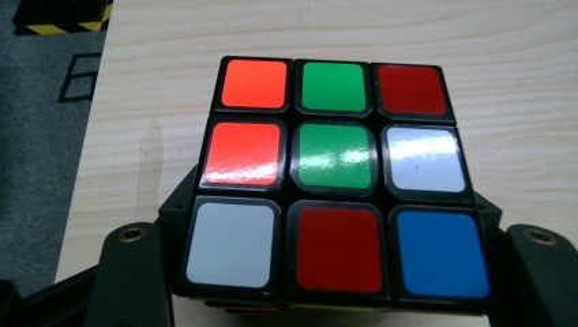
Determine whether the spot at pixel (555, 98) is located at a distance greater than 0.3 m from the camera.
No.
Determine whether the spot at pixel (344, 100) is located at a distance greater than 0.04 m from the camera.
Yes.
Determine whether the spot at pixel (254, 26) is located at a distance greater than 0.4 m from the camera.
No.
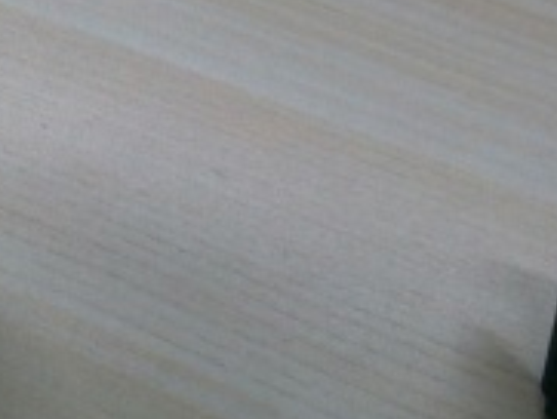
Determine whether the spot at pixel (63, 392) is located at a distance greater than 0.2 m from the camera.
No.
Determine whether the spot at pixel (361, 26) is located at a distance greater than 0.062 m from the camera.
Yes.
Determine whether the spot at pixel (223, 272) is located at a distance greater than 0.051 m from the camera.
Yes.
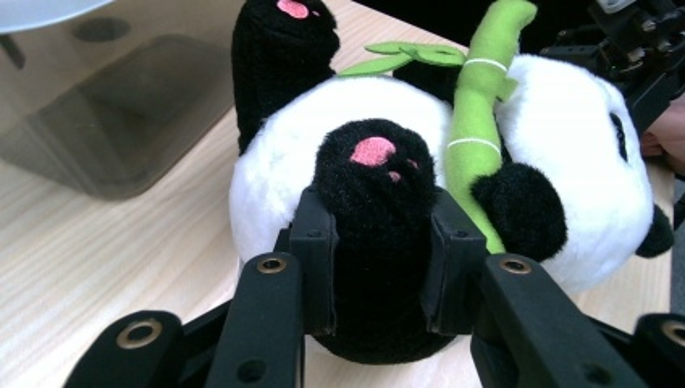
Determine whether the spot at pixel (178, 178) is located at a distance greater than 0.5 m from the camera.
No.
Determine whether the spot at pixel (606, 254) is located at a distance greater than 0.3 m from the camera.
No.
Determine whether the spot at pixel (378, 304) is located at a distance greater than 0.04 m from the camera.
Yes.
